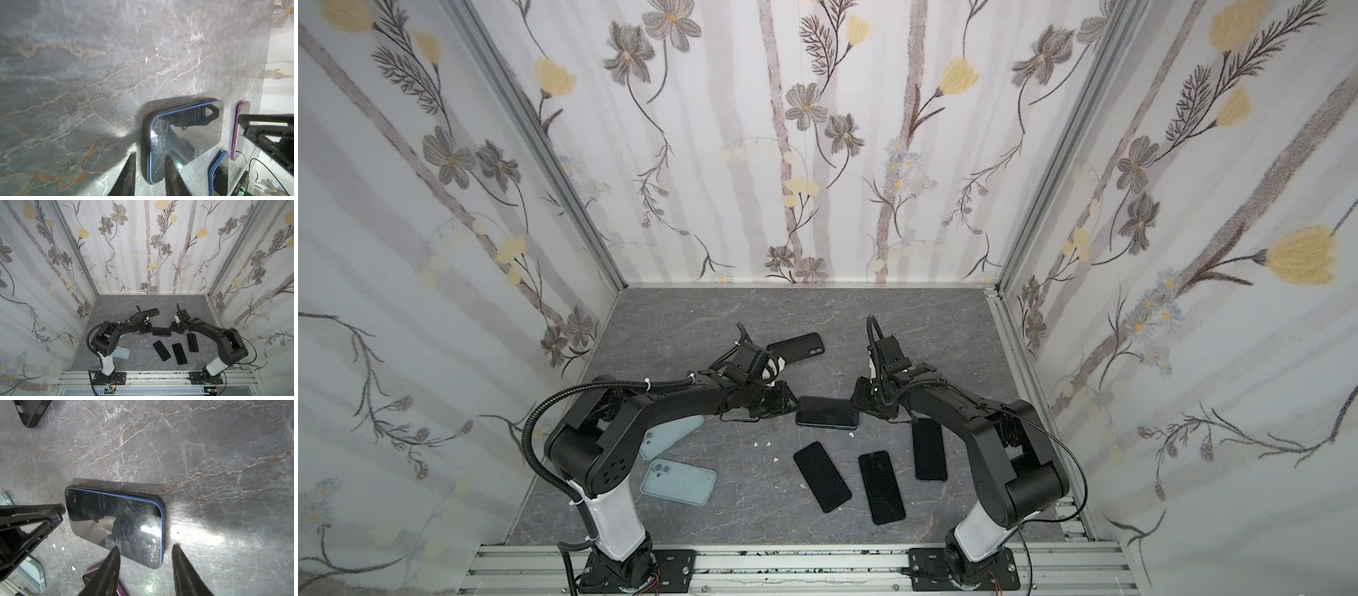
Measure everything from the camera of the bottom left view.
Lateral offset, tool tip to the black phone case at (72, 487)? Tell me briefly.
It's 101mm to the left.
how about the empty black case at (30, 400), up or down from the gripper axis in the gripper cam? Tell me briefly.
Up, toward the empty black case at (30, 400).
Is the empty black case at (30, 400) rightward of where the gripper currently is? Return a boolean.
False
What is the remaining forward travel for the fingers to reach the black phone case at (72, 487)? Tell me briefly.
Approximately 91mm.
